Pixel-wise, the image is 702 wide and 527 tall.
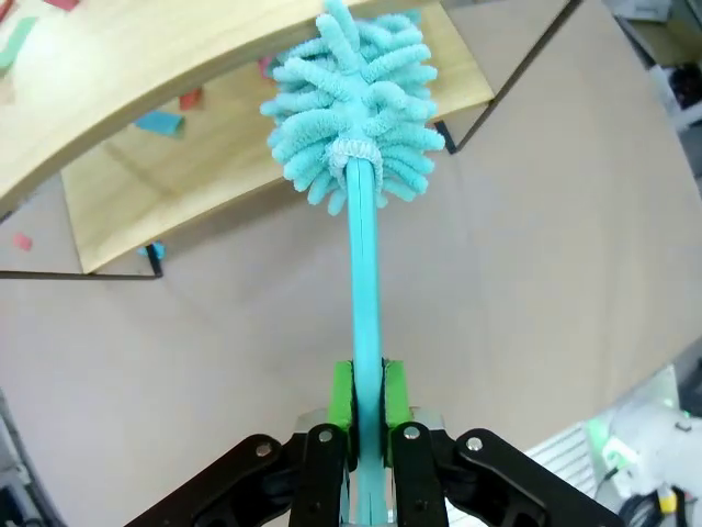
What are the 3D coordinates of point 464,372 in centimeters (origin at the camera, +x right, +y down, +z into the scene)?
(13.0, 12.5, 46.4)

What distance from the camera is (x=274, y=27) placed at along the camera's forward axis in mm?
125

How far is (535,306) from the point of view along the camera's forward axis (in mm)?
467

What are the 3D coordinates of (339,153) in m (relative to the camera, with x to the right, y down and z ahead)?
(-0.006, -0.038, 0.126)

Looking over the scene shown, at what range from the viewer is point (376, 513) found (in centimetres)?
12.3

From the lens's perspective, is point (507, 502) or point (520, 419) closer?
point (507, 502)

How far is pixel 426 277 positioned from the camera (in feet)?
1.530

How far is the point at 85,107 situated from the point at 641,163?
0.645 metres

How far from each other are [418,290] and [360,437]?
348mm

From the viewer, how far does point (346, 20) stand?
12.8 centimetres

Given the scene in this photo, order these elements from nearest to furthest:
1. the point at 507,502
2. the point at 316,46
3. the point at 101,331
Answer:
the point at 507,502
the point at 316,46
the point at 101,331

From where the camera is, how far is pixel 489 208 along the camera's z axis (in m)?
0.469

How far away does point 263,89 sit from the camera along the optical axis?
30.8 centimetres

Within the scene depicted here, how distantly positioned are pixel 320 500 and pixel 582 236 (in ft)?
1.656

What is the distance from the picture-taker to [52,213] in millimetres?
462

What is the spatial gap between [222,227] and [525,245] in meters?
0.377

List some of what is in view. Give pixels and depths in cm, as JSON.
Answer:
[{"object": "teal fluffy duster", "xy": [357, 103], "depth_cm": 12.9}]

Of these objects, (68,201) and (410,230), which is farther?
(410,230)
